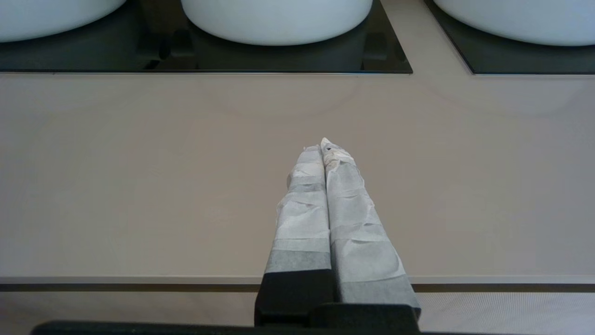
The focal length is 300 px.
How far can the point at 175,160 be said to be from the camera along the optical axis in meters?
0.303

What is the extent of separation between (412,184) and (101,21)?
52.5cm

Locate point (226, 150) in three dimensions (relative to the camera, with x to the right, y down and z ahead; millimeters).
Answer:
(-76, -20, 312)

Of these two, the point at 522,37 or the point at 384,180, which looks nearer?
the point at 384,180

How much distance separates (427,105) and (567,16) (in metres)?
0.242

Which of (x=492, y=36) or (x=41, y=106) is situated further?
(x=492, y=36)

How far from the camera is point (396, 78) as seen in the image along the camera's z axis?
391 millimetres

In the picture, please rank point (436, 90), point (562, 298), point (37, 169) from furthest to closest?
1. point (436, 90)
2. point (37, 169)
3. point (562, 298)

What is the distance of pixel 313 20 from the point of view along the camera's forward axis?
0.402 meters

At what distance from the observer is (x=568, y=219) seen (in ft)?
0.870

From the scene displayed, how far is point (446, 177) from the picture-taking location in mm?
294

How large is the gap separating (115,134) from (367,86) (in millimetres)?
302

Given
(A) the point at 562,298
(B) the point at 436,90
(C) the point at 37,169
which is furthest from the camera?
(B) the point at 436,90

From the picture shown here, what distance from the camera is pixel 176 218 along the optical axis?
0.862 ft

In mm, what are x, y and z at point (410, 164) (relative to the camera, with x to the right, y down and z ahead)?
(113, -5, 303)

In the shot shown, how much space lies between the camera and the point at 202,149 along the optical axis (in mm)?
313

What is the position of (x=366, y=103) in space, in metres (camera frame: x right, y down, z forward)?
(0.082, -0.080, 0.361)

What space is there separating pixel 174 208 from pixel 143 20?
0.369 metres

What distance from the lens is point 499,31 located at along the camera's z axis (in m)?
0.450

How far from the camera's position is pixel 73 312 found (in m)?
0.226

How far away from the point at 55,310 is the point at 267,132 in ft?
0.770

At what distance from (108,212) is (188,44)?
277 mm

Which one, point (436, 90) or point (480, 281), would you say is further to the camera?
point (436, 90)
